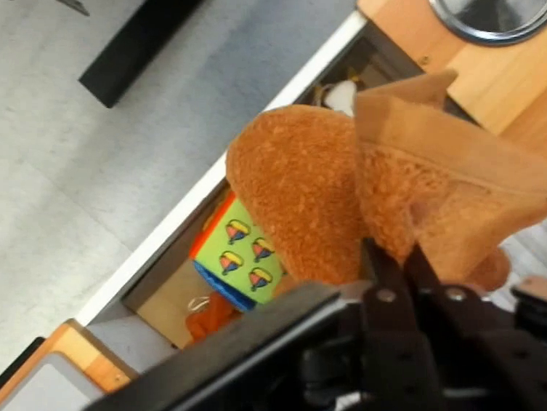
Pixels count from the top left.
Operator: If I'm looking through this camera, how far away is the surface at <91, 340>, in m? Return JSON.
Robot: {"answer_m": 0.419}
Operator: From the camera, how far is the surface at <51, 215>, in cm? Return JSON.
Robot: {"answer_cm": 106.9}
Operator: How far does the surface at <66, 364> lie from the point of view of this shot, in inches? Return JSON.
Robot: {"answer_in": 16.3}
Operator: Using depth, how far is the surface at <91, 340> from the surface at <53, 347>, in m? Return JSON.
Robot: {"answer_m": 0.028}
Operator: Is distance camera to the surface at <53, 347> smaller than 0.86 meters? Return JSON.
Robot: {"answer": true}
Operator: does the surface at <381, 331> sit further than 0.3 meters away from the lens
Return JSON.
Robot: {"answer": false}
